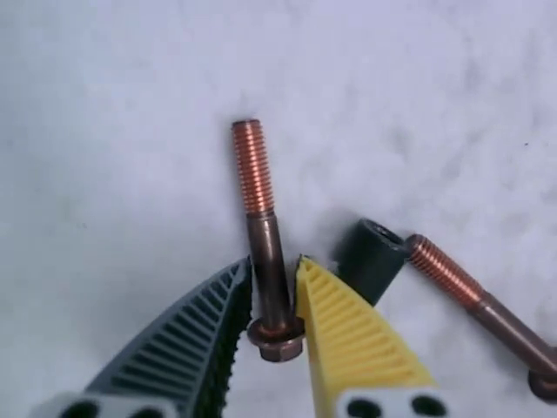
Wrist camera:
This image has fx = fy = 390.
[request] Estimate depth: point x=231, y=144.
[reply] 11.1 cm
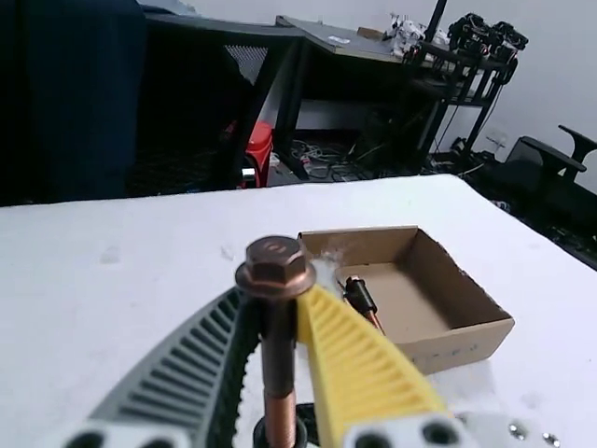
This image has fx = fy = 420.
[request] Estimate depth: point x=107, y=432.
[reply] 7.4 cm
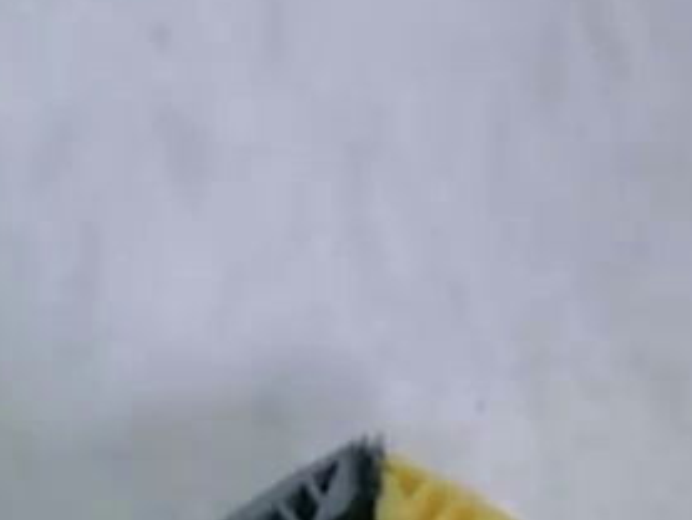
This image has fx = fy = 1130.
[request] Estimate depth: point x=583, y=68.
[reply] 13.5 cm
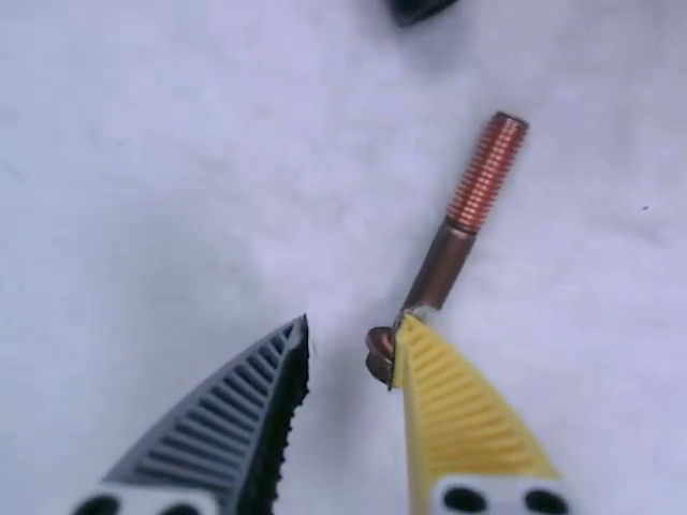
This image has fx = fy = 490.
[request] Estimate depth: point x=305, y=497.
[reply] 16.7 cm
